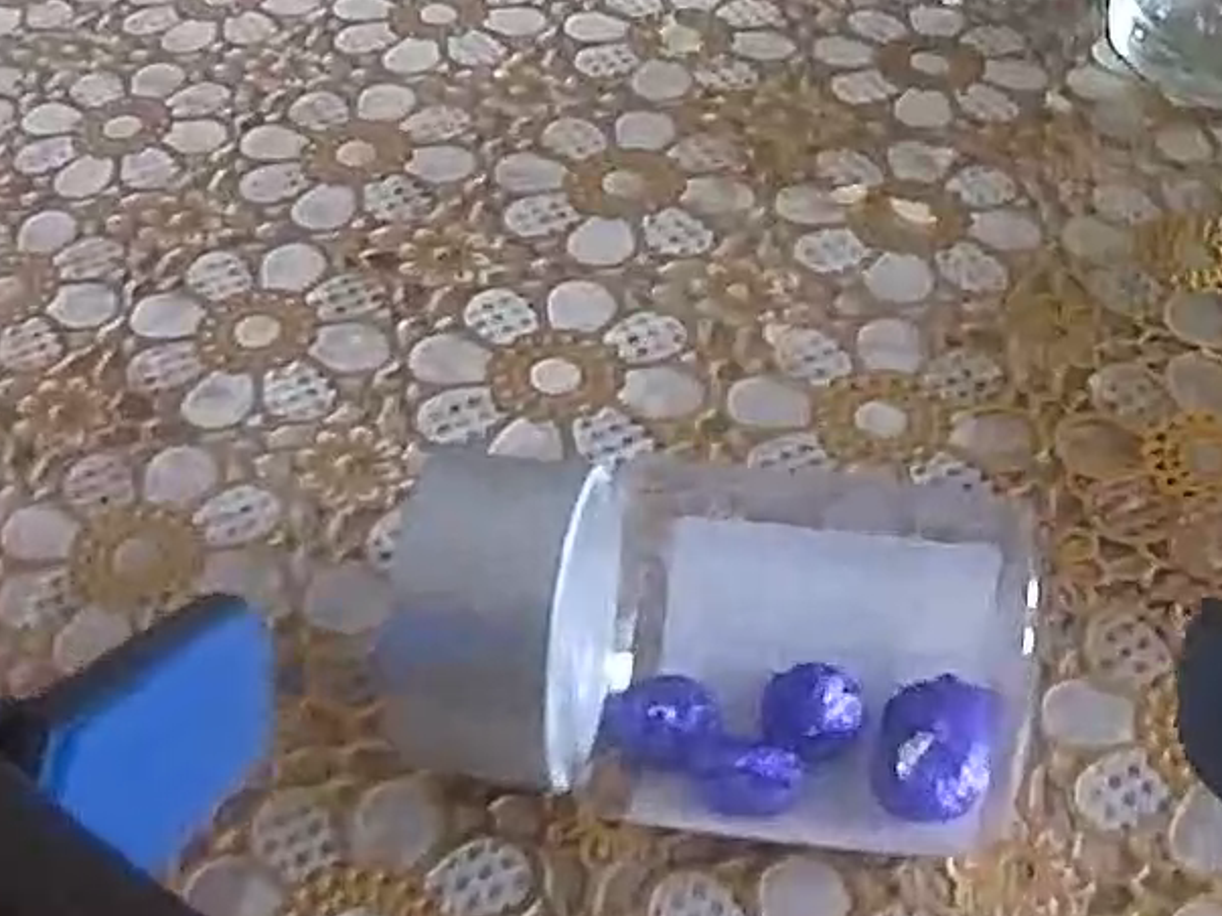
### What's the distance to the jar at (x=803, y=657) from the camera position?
The depth is 14.7 centimeters.

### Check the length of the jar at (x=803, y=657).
Probably 6.6 centimeters.

